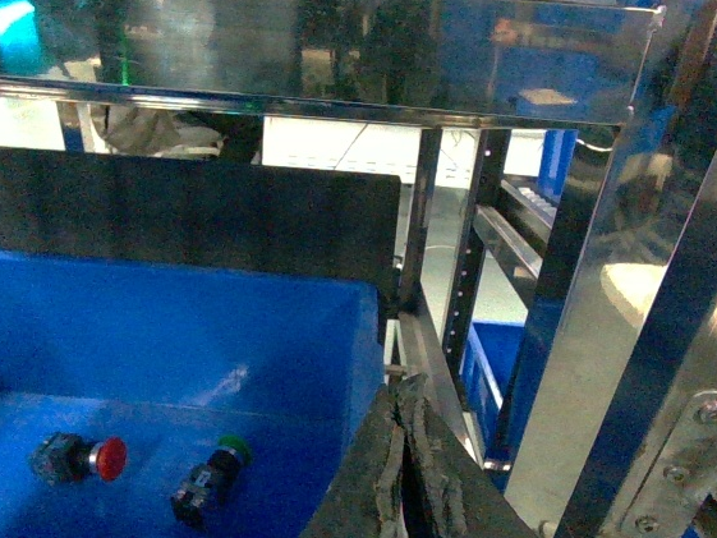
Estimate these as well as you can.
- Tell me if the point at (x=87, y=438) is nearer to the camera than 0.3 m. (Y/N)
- N
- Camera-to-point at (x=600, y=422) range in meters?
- The depth is 0.251 m.
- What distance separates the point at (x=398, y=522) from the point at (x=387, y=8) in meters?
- The distance is about 0.156 m.
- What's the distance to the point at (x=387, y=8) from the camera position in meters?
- Roughly 0.169 m.
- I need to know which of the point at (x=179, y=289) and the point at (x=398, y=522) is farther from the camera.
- The point at (x=179, y=289) is the more distant one.
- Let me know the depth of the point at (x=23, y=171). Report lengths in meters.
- The depth is 0.490 m.
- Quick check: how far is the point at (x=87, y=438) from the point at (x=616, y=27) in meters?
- About 0.549 m, straight-line.
